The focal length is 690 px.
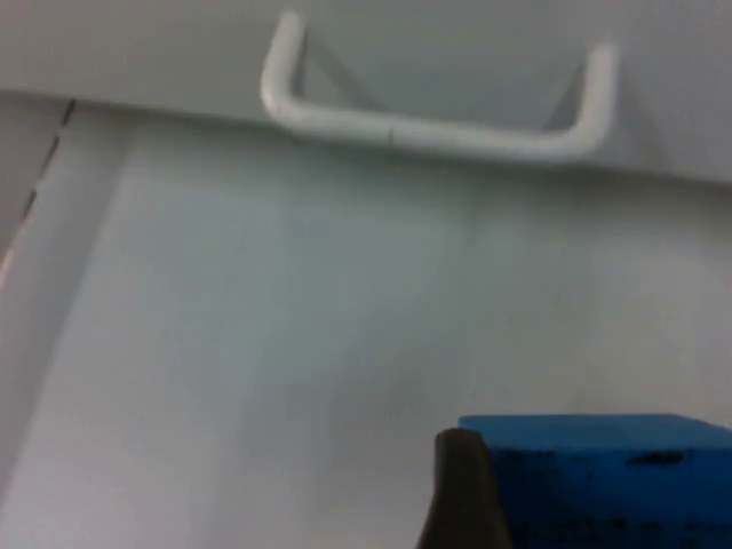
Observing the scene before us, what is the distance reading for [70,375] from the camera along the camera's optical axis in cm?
26.1

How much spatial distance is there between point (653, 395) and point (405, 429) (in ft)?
0.281

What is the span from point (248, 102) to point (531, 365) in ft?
0.451

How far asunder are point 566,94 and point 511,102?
0.012 metres

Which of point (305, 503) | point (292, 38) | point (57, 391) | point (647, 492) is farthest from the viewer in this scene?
point (57, 391)

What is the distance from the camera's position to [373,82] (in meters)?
0.161

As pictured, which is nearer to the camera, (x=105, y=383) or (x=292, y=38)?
(x=292, y=38)

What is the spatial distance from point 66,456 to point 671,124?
217mm

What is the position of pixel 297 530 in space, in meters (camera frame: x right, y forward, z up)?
(-0.022, 0.232, -0.078)

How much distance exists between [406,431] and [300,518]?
46mm

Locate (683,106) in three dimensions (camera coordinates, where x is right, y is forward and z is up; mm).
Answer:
(68, 150, 40)

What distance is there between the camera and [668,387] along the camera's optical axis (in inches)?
9.45

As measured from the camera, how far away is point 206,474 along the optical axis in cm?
24.2

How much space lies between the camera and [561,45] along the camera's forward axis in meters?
0.141

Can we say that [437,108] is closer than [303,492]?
Yes

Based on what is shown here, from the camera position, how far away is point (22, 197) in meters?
0.260

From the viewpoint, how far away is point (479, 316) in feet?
0.847

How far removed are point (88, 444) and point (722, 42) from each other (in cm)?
22.6

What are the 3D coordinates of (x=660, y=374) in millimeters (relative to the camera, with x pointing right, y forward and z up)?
(101, 241, -27)

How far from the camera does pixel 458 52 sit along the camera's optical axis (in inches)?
5.81

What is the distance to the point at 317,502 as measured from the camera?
0.773 ft

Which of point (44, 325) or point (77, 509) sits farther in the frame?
point (44, 325)

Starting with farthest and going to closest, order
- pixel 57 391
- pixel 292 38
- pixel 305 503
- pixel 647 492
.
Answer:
pixel 57 391 → pixel 305 503 → pixel 292 38 → pixel 647 492
